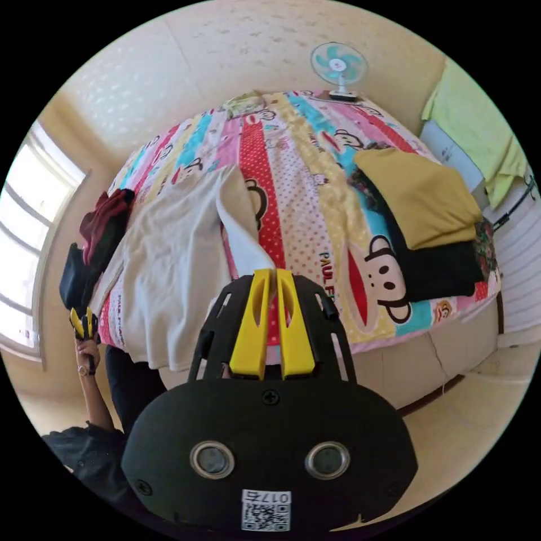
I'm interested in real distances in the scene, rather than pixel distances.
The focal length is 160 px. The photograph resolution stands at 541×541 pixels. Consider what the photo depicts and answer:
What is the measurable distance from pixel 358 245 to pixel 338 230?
0.184ft

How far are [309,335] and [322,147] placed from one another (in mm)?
580

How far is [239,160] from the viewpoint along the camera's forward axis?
45.2cm

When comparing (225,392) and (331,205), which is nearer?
(225,392)

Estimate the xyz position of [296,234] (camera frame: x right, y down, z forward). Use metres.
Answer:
(0.056, -0.092, 0.340)

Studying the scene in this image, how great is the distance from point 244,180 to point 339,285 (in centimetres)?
36.3

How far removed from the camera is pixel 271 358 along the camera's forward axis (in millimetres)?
276

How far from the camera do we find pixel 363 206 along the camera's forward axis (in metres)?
0.325

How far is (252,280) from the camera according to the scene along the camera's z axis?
0.106 meters

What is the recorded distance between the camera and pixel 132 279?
0.396 meters

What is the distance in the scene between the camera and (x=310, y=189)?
36.5 cm

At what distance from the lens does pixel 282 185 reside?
0.384 metres

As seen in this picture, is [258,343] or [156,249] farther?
[156,249]

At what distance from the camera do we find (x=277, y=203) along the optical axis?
36.8 centimetres

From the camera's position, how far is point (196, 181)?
460 mm

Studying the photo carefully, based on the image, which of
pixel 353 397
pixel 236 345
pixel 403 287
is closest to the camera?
pixel 353 397

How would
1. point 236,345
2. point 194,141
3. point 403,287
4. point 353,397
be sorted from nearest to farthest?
point 353,397
point 236,345
point 403,287
point 194,141

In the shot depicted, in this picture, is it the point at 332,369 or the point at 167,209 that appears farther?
the point at 167,209

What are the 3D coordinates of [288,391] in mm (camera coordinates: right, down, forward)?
(6, 40, 46)

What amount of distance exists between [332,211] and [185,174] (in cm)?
56.7

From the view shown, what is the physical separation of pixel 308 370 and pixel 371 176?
0.421 metres

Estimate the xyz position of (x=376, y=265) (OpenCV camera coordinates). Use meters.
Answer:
(0.216, -0.021, 0.282)

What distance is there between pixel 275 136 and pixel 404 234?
55.9 centimetres
